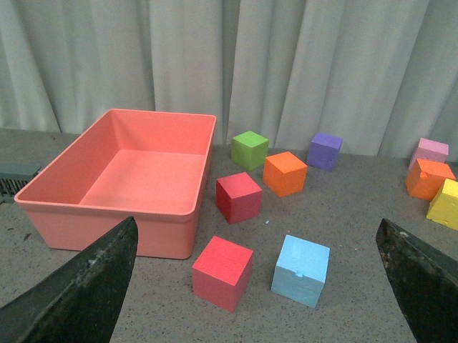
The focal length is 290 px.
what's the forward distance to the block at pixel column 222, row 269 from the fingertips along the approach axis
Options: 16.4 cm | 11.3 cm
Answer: 16.4 cm
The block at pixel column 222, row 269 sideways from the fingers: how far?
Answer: 1.8 cm left
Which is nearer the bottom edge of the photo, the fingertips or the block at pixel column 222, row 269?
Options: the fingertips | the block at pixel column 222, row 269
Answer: the block at pixel column 222, row 269
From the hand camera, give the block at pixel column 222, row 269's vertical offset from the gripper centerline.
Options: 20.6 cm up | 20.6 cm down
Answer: 20.6 cm down
